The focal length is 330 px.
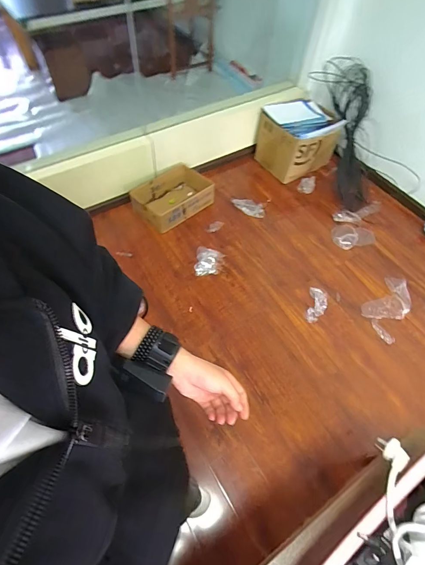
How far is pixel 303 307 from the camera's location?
1531mm

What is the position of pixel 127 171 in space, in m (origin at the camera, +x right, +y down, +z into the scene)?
(-0.439, -0.578, 1.704)

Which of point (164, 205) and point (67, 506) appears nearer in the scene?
point (67, 506)

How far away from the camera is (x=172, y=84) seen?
239.9cm

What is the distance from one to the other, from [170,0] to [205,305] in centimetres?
212.8

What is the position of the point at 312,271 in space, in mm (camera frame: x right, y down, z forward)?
(501, -58, 1655)

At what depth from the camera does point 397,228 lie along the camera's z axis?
1915 millimetres

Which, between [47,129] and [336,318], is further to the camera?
[47,129]

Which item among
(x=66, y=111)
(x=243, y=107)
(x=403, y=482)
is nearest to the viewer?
(x=403, y=482)

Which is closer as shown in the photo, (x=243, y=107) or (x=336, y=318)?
(x=336, y=318)

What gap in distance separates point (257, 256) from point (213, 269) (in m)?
0.262

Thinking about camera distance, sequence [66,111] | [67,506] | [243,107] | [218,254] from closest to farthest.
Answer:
[67,506] < [218,254] < [243,107] < [66,111]

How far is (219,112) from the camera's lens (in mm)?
1858

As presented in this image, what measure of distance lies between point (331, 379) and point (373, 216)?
1.050 metres

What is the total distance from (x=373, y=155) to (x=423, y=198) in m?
0.377

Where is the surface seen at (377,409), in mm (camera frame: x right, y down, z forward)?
(642, 495, 1299)

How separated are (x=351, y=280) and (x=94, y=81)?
2.152m

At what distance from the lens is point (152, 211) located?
1656 mm

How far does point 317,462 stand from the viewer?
121.1 centimetres

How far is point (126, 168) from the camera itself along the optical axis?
5.555 feet

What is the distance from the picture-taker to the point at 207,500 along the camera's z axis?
109.3cm

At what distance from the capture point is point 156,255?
1.655 m

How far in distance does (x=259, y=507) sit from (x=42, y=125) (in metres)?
2.687
